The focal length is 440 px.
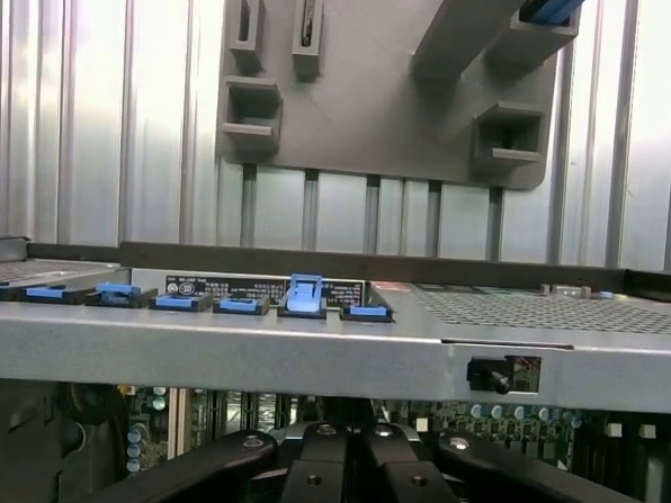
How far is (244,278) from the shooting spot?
0.267 metres

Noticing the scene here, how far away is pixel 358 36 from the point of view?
0.911 feet

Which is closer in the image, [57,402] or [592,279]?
[57,402]

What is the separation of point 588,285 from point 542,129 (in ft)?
0.332

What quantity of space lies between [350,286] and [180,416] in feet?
0.416

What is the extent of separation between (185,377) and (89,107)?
23.4 cm

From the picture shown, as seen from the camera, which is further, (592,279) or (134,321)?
(592,279)

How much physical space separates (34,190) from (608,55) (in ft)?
1.242

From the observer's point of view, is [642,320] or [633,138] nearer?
[642,320]

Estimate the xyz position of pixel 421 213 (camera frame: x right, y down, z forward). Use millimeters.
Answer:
(55, -25, 288)

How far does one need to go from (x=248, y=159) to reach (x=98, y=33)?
124 mm

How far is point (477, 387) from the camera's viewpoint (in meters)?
0.119

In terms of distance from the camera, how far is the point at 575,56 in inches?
11.37

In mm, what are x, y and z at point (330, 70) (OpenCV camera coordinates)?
(-3, -113, 278)

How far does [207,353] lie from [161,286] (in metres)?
0.166

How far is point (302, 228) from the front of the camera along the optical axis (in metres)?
0.285

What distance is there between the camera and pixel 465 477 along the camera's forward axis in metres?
0.095

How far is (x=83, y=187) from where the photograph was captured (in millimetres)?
277

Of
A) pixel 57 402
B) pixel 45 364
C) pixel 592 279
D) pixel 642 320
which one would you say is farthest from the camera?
pixel 592 279

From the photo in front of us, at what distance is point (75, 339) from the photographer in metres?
0.114

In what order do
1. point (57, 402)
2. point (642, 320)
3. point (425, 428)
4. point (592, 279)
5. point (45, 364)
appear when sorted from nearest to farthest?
point (45, 364) < point (642, 320) < point (57, 402) < point (425, 428) < point (592, 279)

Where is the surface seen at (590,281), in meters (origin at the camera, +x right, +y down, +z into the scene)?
(0.157, 0.019, 0.273)

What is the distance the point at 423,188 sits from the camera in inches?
11.32
